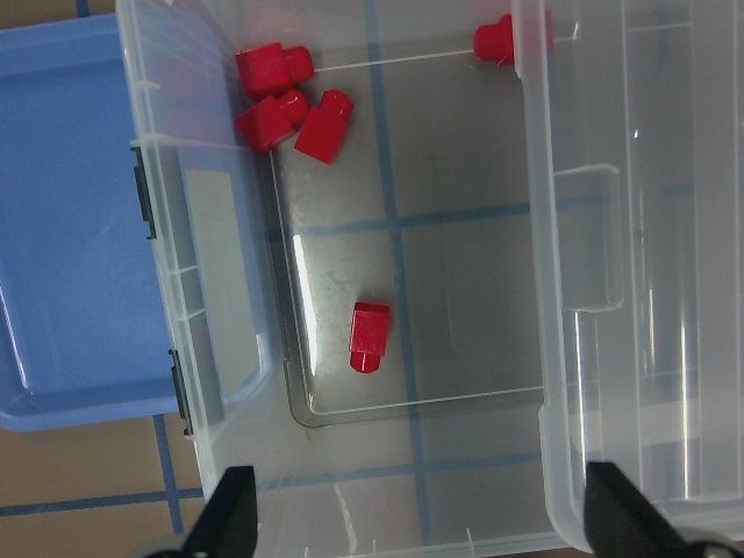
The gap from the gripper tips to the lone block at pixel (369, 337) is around 29.5 centimetres.
